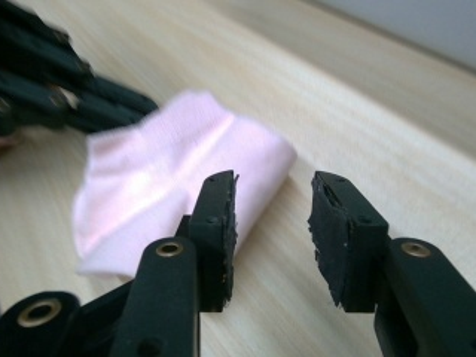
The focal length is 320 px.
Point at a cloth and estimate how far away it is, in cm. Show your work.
Location: (153, 158)
Endpoints: (75, 205), (294, 149)
Size in pixels = sqrt((294 - 75)^2 + (205 - 149)^2) = 226 px
Actual size: about 10.8 cm
Depth = focal length * actual size / size in pixels = 320 * 10.8 / 226 = 15.3 cm
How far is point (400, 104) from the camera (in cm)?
16.5
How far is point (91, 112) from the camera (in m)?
0.161
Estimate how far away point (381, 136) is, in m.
0.159
